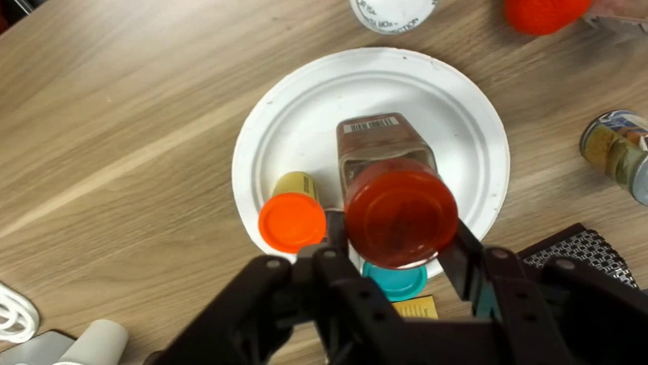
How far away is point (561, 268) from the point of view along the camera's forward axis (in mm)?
115

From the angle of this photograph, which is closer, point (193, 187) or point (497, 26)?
point (497, 26)

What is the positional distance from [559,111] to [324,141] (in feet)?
0.58

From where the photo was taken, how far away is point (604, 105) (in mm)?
275

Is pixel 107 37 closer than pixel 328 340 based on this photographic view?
No

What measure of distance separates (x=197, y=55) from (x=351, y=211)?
19.6 cm

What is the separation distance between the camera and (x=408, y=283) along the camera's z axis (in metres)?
0.30

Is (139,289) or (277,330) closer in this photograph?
(277,330)

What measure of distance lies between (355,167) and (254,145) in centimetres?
13.1

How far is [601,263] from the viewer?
0.28 m

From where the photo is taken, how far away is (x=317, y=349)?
429 millimetres

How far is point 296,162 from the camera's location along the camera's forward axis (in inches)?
12.21

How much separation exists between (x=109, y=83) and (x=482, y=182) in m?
0.30

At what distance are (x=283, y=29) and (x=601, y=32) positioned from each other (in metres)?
0.22

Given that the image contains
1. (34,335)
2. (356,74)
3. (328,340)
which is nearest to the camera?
(328,340)

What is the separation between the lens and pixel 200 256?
368mm

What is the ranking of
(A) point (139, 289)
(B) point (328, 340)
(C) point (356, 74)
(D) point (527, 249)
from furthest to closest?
(A) point (139, 289), (D) point (527, 249), (C) point (356, 74), (B) point (328, 340)

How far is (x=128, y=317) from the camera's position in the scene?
1.373 ft

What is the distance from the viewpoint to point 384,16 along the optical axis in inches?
6.99

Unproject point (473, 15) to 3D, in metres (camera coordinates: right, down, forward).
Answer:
(0.100, -0.114, 0.251)

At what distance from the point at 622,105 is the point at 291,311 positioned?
0.970ft

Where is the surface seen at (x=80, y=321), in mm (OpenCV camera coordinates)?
(-282, 156, 426)

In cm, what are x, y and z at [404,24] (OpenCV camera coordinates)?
(3.8, -7.7, 17.9)
